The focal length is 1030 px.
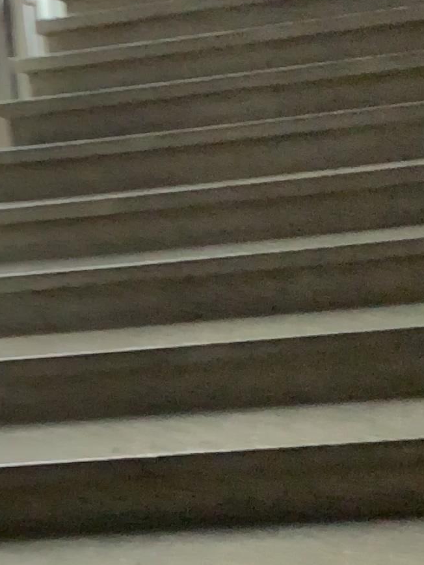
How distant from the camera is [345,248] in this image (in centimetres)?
261

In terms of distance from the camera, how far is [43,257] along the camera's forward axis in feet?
9.40

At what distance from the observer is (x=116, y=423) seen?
86.0 inches

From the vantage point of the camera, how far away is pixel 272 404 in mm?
2279

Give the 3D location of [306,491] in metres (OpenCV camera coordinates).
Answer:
(0.19, 0.41, 2.02)

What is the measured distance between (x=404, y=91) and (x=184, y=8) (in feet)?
3.86

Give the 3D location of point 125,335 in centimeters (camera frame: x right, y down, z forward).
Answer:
(-20, 12, 240)

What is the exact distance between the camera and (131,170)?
315 centimetres

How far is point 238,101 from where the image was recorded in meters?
3.34

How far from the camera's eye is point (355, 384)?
2.29 meters

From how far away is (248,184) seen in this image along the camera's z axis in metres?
3.00

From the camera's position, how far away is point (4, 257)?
9.60 ft

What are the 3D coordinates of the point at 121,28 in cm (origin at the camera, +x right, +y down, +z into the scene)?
(-35, -97, 402)
